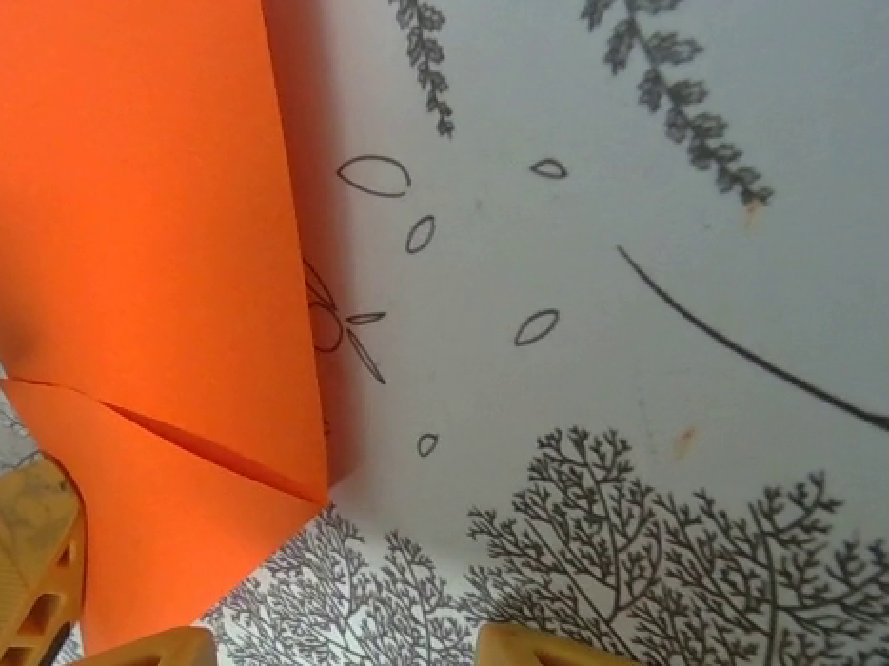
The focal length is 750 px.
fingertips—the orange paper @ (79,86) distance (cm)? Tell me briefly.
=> Measured at the fingertips, my distance to the orange paper @ (79,86) is 8.5 centimeters.
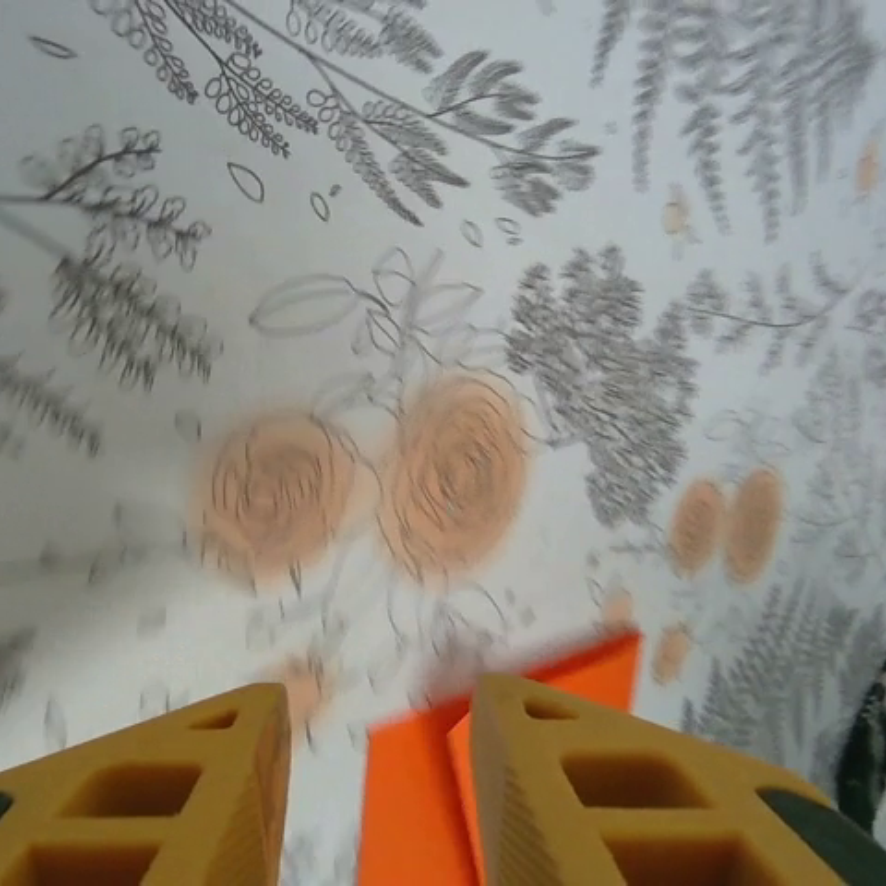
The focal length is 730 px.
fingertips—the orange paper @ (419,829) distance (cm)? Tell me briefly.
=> Measured at the fingertips, my distance to the orange paper @ (419,829) is 8.1 centimeters.
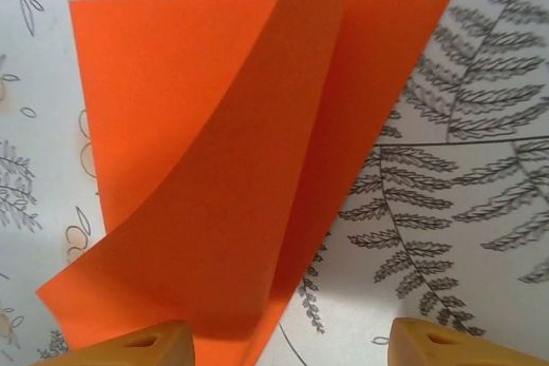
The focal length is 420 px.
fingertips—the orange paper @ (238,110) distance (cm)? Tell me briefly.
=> Measured at the fingertips, my distance to the orange paper @ (238,110) is 5.2 centimeters.
